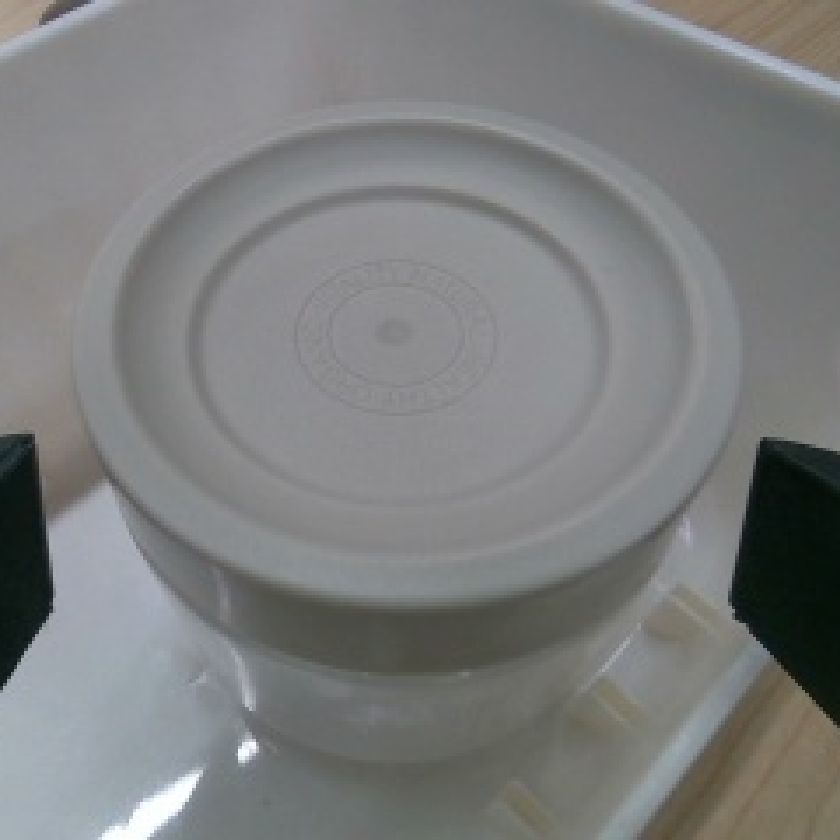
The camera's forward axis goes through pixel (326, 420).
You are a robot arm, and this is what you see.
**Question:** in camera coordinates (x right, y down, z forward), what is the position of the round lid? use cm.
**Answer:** (1.0, -0.8, 9.3)

